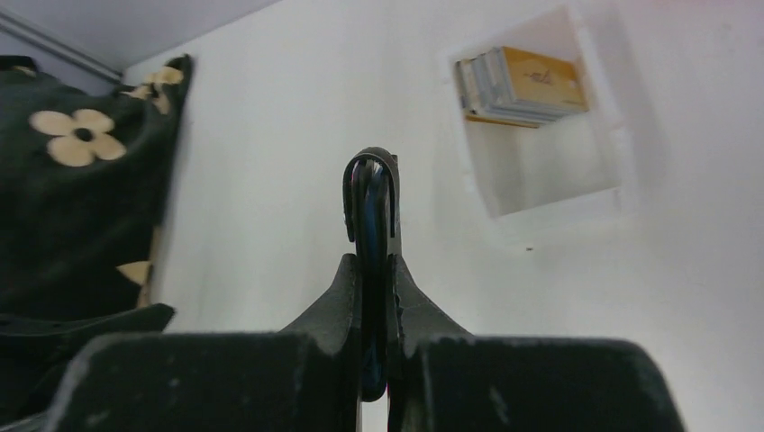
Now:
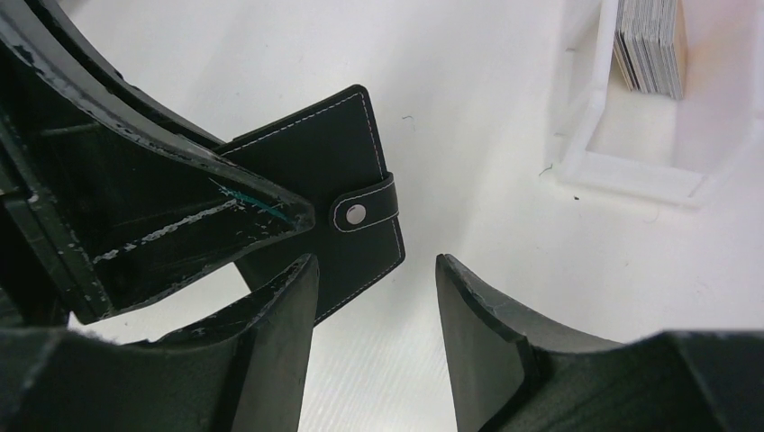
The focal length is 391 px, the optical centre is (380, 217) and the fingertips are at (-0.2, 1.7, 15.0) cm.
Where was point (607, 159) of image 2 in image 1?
[519, 215]
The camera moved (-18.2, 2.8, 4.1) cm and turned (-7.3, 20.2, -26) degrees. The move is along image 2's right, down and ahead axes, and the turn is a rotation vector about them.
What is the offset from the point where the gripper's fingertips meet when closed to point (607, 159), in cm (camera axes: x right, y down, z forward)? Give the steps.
Match in image 1: (519, 215)
Lens distortion: small
Corrected for the turn = (519, 215) rotated by (7.3, -20.2, 26) degrees = (379, 196)
Disparity in x = 379 − 607 = -228 px
Pixels from centre = 379 − 380 = -1 px
Depth = (focal length × move right − pixels from centre × move ahead) ÷ disparity = (391 × (-18.2) − (-1) × 4.1) ÷ (-228) = (-7116.2 − (-4.1)) ÷ (-228) = -7112.1 ÷ (-228) = 31.2 cm
Right of the camera ≈ 18.3 cm
Down from the camera ≈ -4.7 cm
Offset = (right, down, depth) − fingertips = (18.3, -4.7, 31.2) − (-0.2, 1.7, 15.0) = (18.5, -6.4, 16.2) cm
Between the fingers? no
